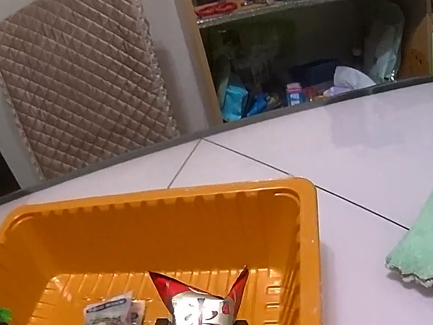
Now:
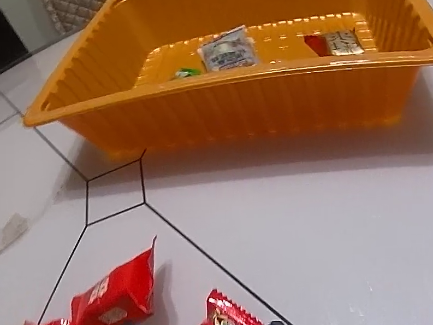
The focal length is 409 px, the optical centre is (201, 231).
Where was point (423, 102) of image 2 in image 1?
out of view
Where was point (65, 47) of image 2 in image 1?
out of view
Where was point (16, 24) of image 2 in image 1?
out of view
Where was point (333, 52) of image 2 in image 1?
out of view
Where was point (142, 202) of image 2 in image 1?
out of view
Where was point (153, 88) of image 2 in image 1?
out of view
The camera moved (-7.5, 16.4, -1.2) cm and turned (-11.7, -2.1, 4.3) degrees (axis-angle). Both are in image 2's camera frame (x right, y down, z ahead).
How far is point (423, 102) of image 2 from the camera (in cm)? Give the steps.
In image 1: out of view, so can't triangulate
Depth: about 24.3 cm
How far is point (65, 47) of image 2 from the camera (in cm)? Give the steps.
In image 1: out of view, so can't triangulate
Depth: about 50.3 cm
